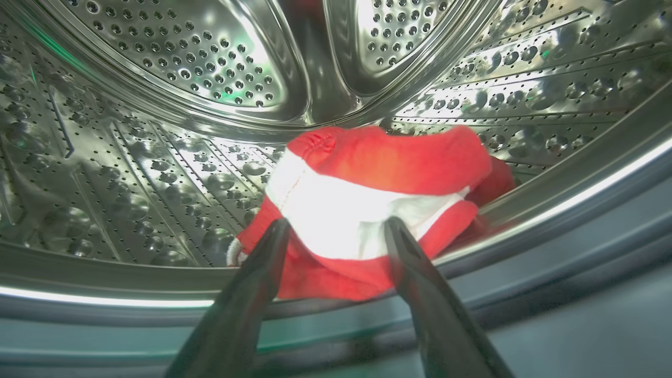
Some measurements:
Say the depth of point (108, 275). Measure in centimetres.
About 9.9 cm from the camera.

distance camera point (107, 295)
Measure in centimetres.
Roughly 9.2 cm.

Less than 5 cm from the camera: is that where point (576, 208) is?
Nope.

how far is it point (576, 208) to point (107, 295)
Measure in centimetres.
About 19.1 cm, straight-line.

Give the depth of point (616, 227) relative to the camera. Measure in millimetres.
Point (616, 227) sits about 94 mm away.

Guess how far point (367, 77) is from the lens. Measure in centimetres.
Its depth is about 35.0 cm.

